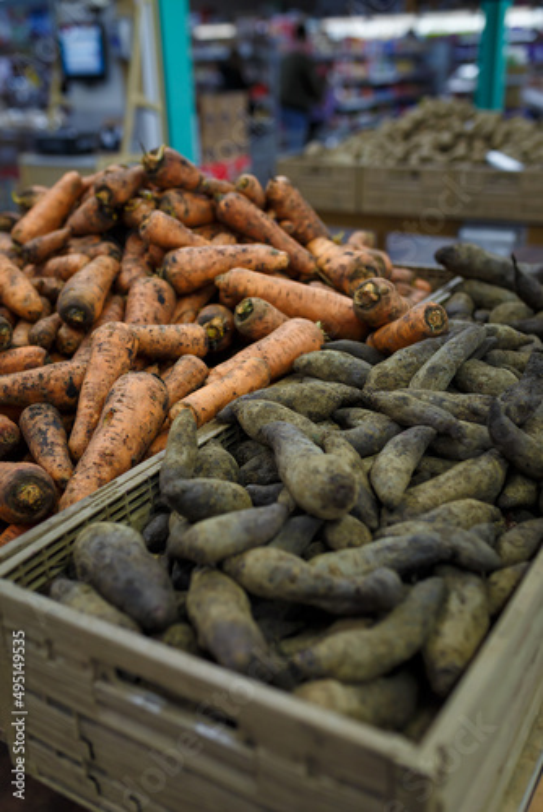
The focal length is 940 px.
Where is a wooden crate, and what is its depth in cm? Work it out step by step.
Location: (324, 182)
Opposite edges: (277, 163), (358, 197)
Size in pixels = sqrt((358 - 277)^2 + (197 - 163)^2) = 88 px
Real size: about 33.0 cm
Distance = focal length * real size / size in pixels = 940 * 33.0 / 88 = 352.5 cm
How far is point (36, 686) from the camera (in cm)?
164.6
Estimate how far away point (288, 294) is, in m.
2.20
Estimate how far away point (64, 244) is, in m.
2.35
